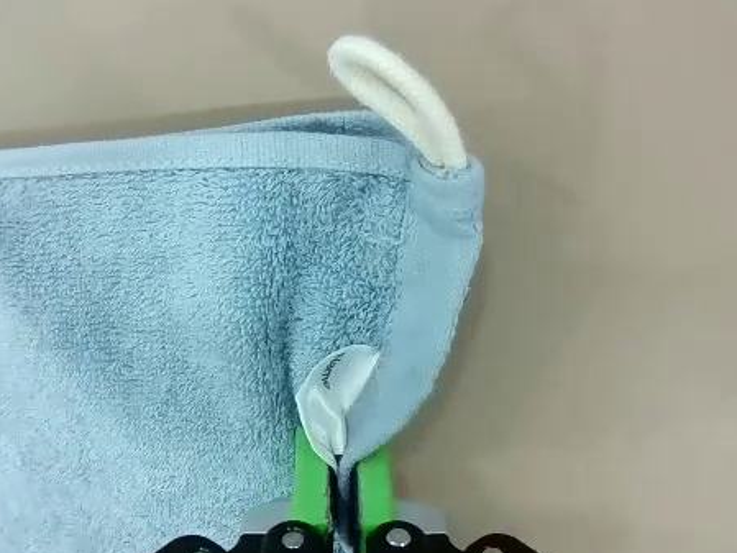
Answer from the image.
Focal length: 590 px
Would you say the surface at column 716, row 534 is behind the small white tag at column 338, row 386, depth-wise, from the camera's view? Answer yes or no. Yes.
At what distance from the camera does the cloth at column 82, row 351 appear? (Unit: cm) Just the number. 13.8
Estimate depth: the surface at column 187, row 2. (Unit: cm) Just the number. 13.4
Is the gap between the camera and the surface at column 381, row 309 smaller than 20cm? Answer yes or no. Yes.
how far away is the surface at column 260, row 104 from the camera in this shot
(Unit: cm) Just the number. 13.9
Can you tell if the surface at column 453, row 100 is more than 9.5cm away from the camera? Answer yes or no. Yes.
